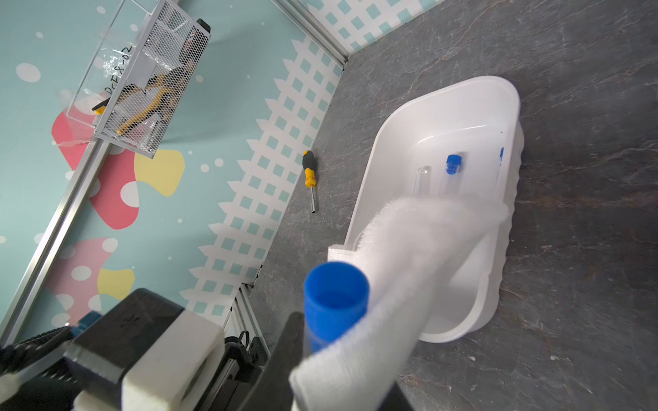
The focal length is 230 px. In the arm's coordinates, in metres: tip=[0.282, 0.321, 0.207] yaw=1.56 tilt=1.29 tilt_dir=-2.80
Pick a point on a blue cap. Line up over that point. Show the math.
Blue cap: pixel (453, 161)
Where the gripper would land: (503, 363)
Offset right in the image ≈ 0.033 m (measured parallel to the ground, though from here the point appears left of the landing spot)
Offset up in the image ≈ 0.190 m
Image right, in the arm's axes = (cos(yaw), sin(yaw)) = (cos(1.56), sin(1.56)) = (0.011, 1.000)
Image up, in the arm's axes = (-sin(yaw), cos(yaw)) = (-1.000, 0.011)
Move = offset right · image right + offset up · image up = 0.033 · (0.011, 1.000) + 0.190 · (-1.000, 0.011) = (-0.190, 0.035) m
Target = tip + move = (0.282, 0.321) + (-0.190, 0.035) = (0.092, 0.356) m
Length of the move = √((-0.190)² + 0.035²) = 0.193 m
Lined up before the move (within 0.02 m)? 0.193 ≥ 0.02, so no
